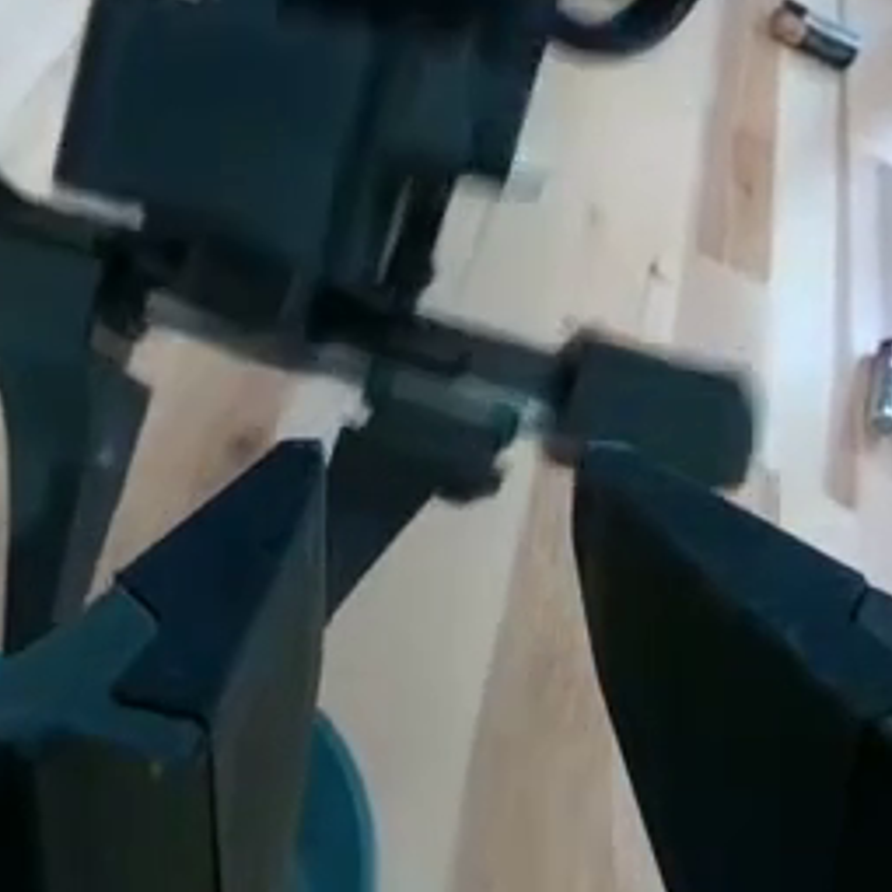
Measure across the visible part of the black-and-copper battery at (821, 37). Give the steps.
True span ≈ 5.1 cm
Edge pixels: (775, 15), (856, 55)
Apparent span = √((856 - 775)² + (55 - 15)²) = 90 px
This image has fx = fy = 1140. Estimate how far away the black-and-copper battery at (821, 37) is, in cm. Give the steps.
Depth = focal length · true span / apparent span = 1140 · 5.1 / 90 = 64.6 cm
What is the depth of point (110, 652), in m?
0.066
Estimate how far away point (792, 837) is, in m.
0.066
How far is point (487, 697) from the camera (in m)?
0.340
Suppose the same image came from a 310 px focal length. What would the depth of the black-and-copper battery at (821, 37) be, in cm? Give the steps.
Depth = focal length · true span / apparent span = 310 · 5.1 / 90 = 17.6 cm
